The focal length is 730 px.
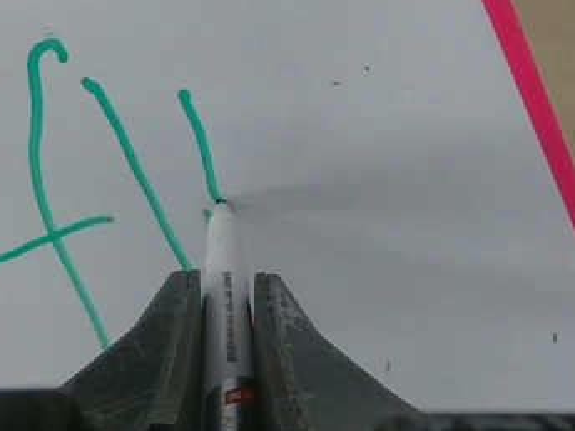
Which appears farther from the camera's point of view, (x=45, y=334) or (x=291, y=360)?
(x=45, y=334)

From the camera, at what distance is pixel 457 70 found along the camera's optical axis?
0.587 ft

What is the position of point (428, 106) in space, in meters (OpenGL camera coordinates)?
(0.035, 0.028, -0.183)

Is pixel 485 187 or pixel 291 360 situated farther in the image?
pixel 485 187

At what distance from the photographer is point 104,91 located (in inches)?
6.72

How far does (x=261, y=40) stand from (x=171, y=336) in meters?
0.088

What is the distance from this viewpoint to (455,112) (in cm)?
18.5

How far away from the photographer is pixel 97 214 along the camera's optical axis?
0.188m

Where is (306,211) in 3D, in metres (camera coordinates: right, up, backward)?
(0.005, 0.001, -0.194)

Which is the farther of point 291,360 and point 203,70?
point 203,70

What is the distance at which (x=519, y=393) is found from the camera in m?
0.236

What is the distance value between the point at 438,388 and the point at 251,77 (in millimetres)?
118

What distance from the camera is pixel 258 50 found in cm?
17.0

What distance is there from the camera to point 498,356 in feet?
0.746

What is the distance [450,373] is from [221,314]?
124mm

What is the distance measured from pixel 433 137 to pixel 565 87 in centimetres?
12.1

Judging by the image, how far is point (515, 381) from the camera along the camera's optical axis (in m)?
0.233
